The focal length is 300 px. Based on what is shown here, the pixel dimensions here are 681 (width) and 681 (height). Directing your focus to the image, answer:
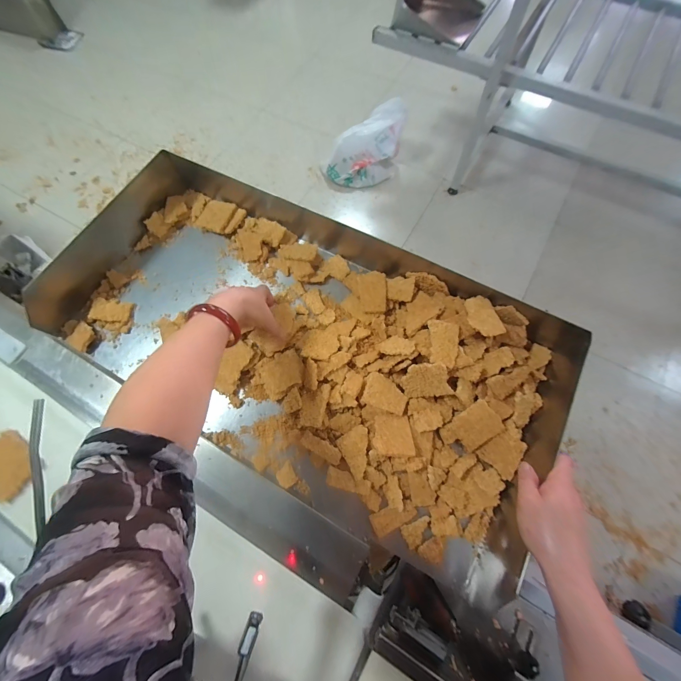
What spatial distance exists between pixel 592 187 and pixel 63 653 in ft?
6.69

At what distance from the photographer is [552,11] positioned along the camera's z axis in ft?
4.18

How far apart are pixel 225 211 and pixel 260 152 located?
1.33 m

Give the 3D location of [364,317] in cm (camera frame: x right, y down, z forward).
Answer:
(4.4, -4.1, 54.2)

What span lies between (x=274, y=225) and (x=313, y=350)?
27.5cm

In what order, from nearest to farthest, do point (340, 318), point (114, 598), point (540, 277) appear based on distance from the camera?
1. point (114, 598)
2. point (340, 318)
3. point (540, 277)

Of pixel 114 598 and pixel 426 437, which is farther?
pixel 426 437

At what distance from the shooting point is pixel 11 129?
1.75 meters

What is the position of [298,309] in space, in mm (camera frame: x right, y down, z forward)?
(-77, -57, 556)

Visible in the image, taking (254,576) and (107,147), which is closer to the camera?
(254,576)

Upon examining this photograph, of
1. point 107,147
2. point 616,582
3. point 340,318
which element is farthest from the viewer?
point 107,147

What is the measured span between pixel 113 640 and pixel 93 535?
60 mm

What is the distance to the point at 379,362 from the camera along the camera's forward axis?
48.6cm

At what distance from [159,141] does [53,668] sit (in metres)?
2.21

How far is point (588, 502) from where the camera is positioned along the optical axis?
42.88 inches

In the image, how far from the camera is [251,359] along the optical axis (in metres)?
0.51

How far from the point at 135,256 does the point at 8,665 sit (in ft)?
2.10

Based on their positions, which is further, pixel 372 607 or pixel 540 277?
pixel 540 277

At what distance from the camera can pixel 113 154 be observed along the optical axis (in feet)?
5.49

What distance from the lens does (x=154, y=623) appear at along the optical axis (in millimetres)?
160

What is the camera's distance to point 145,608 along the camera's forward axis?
161mm

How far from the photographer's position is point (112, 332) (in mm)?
559

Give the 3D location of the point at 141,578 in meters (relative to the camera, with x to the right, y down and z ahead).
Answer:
(-0.113, 0.136, 0.172)
